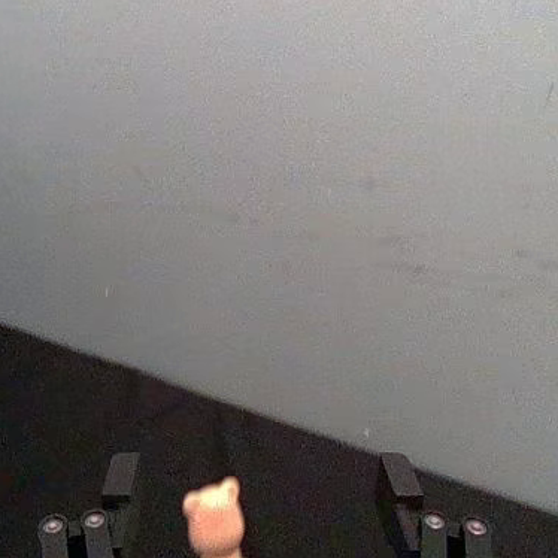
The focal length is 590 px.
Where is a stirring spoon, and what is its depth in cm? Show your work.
Pixel: (214, 530)
Edges: (189, 540), (244, 533)
Apparent span = sqrt((244 - 189)^2 + (540 - 533)^2) = 55 px
Actual span: about 1.8 cm
Depth = focal length * actual span / apparent span = 590 * 1.8 / 55 = 19.3 cm
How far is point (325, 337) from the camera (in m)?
0.491
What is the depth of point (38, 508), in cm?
41.4
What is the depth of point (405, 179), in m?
0.421
